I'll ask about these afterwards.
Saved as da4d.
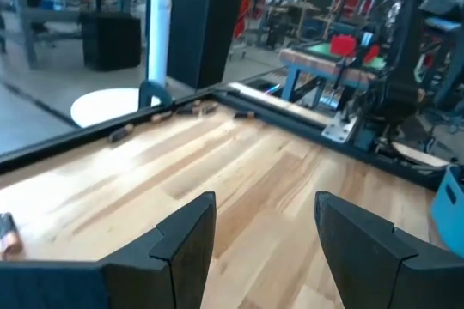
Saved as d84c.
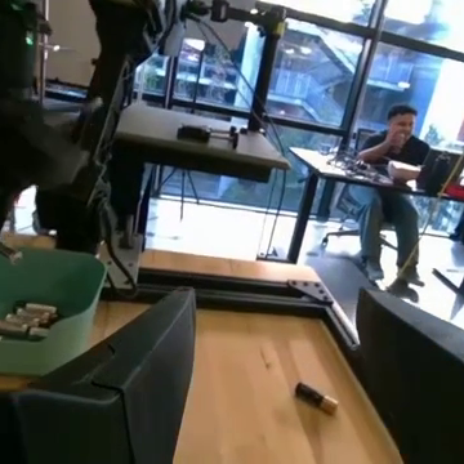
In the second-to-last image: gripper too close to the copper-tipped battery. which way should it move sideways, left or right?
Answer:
right
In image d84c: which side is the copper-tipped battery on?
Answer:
right
